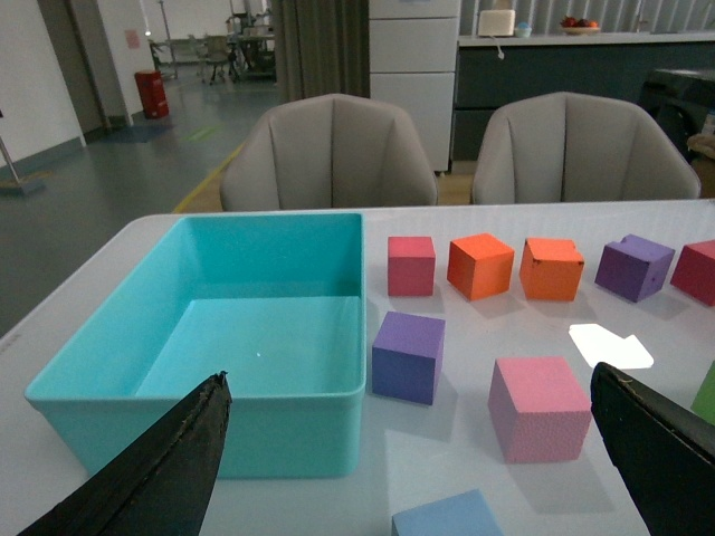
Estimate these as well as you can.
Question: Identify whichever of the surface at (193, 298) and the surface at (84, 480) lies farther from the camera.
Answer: The surface at (193, 298)

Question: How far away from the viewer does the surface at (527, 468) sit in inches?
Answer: 14.1 inches

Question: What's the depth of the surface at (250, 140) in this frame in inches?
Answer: 39.5 inches

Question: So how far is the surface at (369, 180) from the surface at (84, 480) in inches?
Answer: 32.2 inches

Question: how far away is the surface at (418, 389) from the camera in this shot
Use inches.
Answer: 16.1 inches

